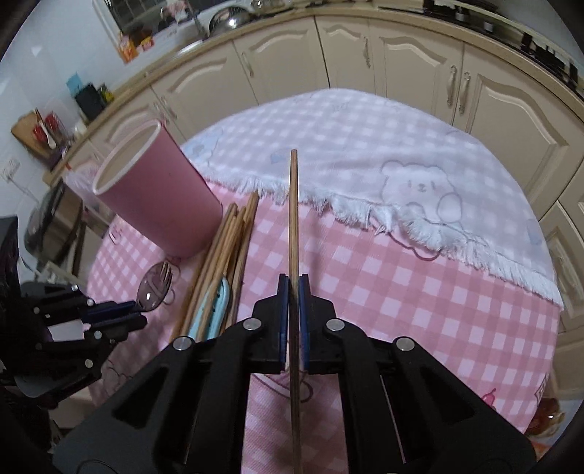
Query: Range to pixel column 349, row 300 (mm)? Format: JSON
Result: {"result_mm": 147}
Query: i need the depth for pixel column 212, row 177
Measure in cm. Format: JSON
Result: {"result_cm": 25.1}
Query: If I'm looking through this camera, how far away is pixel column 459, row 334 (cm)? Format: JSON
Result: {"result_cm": 11.0}
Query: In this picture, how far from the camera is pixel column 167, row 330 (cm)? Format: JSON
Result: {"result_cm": 16.6}
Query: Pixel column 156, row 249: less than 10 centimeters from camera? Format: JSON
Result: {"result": false}
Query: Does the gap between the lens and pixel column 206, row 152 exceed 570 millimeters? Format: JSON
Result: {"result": false}
